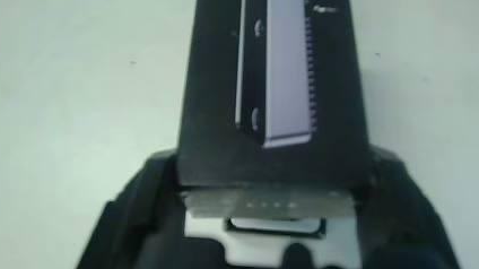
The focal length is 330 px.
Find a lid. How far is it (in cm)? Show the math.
Position in the image: (273, 54)
Opposite edges: (189, 67), (358, 67)
Size in the image = 358 − 189 = 169 px
Real size ≈ 5.3 cm
Depth = focal length × real size / size in the image = 330 × 5.3 / 169 = 10.3 cm
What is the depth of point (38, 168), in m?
0.19
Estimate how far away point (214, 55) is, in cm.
10.7
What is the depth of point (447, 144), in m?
0.19
